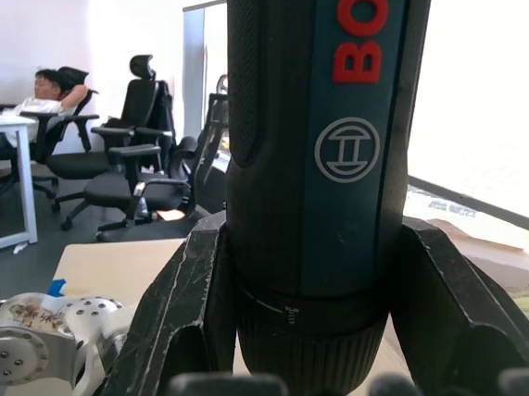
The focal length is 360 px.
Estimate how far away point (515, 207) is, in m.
0.841
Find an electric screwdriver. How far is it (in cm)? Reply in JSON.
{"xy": [326, 34], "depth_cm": 5.7}
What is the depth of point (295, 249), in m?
0.067
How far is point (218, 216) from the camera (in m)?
0.088
